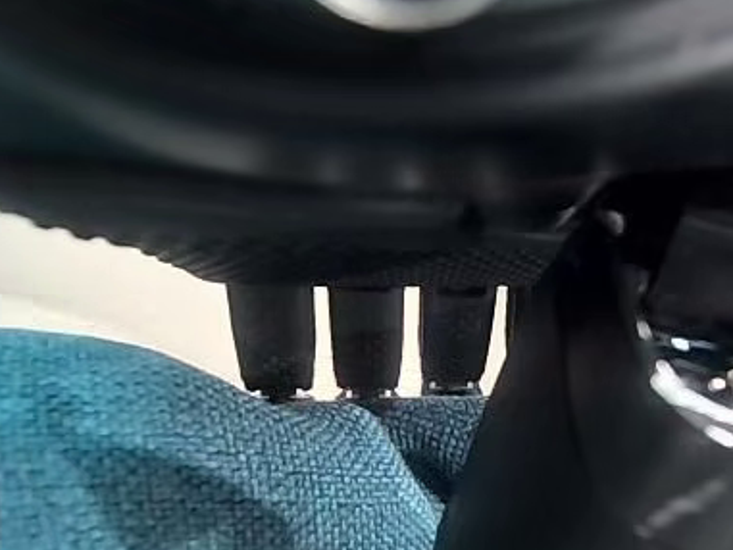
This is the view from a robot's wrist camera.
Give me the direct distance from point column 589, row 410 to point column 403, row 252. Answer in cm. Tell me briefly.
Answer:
Roughly 2.8cm.
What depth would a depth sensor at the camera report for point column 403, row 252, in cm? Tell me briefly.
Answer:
Estimated at 7.1cm.
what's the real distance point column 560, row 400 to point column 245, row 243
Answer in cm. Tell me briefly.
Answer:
Close to 4.1cm.
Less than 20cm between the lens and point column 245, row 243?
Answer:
yes
